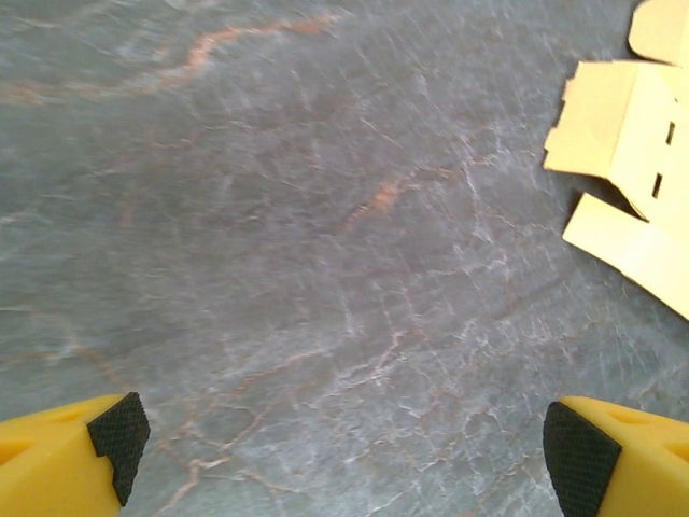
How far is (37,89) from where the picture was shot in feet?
0.550

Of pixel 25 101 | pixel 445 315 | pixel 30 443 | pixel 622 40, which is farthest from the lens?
pixel 622 40

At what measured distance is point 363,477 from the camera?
19.3cm

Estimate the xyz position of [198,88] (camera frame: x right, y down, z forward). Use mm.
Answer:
(-65, -79, 195)

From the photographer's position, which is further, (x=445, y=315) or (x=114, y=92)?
(x=445, y=315)

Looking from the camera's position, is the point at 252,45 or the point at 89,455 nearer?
the point at 89,455

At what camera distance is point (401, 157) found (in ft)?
0.770

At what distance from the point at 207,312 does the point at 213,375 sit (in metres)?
0.026

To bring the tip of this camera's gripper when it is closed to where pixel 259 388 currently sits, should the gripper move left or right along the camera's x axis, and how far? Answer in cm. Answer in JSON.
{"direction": "left", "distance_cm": 3.5}

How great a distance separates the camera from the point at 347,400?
197mm

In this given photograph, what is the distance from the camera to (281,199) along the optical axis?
202 millimetres

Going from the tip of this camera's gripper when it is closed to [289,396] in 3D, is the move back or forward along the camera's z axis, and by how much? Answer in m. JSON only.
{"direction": "forward", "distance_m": 0.093}

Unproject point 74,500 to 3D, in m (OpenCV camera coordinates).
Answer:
(-0.045, 0.041, 0.071)

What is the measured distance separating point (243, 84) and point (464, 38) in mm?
156

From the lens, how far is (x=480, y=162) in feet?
0.848

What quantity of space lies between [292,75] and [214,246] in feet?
0.322

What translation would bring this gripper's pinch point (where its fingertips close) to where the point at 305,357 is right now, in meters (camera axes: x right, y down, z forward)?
(-0.017, 0.010, 0.099)

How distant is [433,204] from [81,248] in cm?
17.2

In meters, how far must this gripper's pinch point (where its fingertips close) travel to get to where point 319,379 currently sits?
0.102

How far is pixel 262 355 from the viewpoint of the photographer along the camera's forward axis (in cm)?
18.5

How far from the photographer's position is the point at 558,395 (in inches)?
9.85

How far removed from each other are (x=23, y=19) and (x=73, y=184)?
71 mm

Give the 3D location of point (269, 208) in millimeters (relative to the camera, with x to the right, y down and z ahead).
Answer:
(-33, -24, 198)

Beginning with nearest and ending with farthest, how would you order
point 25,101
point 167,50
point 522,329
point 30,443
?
point 30,443, point 25,101, point 167,50, point 522,329

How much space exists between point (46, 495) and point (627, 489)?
0.091 metres

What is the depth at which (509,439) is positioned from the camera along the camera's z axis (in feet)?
0.754

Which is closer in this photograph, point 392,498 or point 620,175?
point 392,498
